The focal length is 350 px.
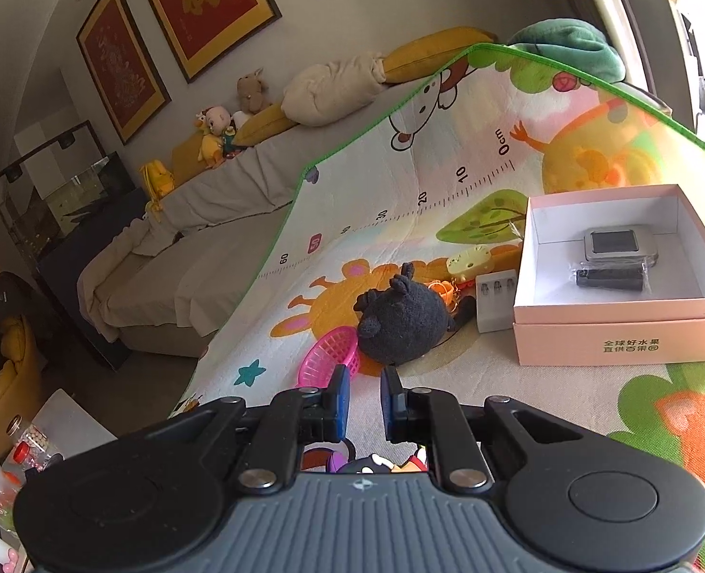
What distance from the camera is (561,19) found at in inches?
18.62

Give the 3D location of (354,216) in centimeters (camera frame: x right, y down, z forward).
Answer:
(0.4, -16.3, 82.0)

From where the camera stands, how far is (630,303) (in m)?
0.197

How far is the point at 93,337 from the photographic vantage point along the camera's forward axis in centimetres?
184.6

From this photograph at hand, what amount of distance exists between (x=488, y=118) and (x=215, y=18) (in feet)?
5.103

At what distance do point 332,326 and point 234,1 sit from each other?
165.9 centimetres

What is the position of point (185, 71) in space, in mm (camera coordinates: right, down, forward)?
(-918, -1167, 1530)

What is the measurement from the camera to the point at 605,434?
196 mm

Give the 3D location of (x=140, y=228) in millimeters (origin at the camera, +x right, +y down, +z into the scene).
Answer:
(-1338, -366, 1939)

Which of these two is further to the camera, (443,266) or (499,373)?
(443,266)

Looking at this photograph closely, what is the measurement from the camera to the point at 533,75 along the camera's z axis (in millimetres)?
452

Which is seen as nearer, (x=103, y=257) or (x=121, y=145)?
(x=103, y=257)

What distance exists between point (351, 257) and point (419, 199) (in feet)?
0.688

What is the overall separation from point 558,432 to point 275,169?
1528 mm

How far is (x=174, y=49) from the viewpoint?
1.458 metres

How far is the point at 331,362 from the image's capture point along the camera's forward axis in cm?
37.8

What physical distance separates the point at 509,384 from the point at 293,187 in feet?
4.392

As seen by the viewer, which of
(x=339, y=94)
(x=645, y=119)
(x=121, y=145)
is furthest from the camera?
(x=121, y=145)

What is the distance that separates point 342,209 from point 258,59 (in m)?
1.099

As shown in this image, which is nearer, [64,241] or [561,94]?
[561,94]

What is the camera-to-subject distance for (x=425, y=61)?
3.194ft

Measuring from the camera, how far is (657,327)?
0.625 ft

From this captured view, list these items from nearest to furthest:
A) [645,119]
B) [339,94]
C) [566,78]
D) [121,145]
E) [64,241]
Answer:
[645,119] < [566,78] < [339,94] < [64,241] < [121,145]
